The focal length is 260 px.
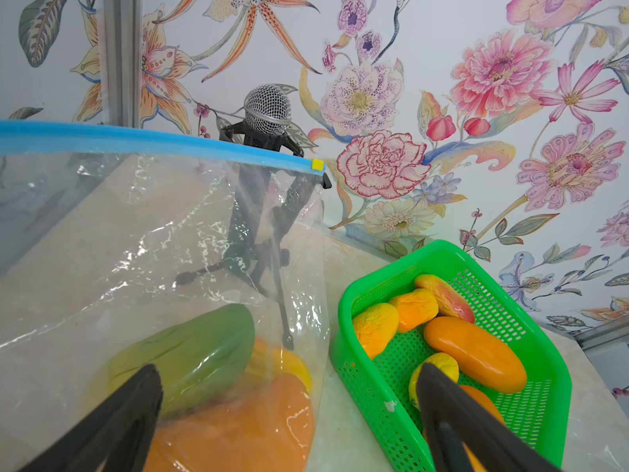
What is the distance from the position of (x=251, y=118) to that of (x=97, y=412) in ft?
0.841

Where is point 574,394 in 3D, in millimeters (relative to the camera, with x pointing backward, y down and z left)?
(-592, 298, -518)

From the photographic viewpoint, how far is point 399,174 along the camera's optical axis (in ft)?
1.616

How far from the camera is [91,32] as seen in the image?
1.065 ft

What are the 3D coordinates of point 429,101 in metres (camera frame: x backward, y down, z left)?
(-0.414, -0.190, -0.171)

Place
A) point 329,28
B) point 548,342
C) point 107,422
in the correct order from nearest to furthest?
point 107,422 < point 329,28 < point 548,342

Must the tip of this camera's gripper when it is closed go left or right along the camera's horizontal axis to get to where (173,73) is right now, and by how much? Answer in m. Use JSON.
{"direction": "left", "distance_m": 0.218}

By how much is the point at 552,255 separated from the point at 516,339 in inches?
9.23

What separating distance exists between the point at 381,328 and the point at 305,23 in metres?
0.400

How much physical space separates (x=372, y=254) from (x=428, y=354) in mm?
208

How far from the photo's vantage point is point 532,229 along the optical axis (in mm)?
569

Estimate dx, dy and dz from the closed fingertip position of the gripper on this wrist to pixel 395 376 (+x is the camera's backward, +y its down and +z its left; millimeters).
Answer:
(-301, 140, -123)

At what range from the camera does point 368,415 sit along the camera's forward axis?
12.66 inches

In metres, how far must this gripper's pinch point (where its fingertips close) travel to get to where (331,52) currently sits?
0.406

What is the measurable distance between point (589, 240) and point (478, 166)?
1.010 feet

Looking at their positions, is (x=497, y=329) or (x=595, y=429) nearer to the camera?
(x=497, y=329)

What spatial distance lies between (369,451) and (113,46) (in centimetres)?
61.0

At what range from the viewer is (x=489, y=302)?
0.516 m

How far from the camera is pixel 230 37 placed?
0.366 m

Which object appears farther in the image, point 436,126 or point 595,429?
point 595,429

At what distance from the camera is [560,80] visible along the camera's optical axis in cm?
39.5

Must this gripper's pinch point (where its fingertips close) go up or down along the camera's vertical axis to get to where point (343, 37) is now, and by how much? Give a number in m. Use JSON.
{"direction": "up", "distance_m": 0.304}

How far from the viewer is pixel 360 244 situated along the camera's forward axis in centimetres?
59.2

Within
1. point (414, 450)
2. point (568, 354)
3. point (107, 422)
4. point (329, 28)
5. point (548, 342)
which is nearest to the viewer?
point (107, 422)

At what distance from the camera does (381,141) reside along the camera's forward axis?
0.455 metres

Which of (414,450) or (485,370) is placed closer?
(414,450)

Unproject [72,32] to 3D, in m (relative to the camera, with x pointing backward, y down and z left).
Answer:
(-0.301, -0.241, 0.306)
